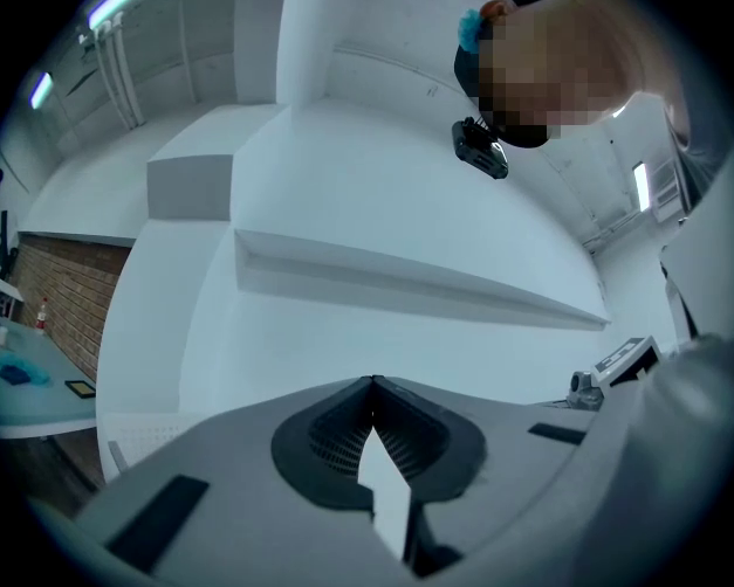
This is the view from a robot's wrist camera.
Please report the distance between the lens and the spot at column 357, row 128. 86.0 cm
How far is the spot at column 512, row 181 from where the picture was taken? 135.8 cm
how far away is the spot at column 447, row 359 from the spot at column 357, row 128 137.9 cm
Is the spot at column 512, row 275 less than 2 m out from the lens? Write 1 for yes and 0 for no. 1
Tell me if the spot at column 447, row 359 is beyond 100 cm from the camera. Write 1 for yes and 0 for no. 0
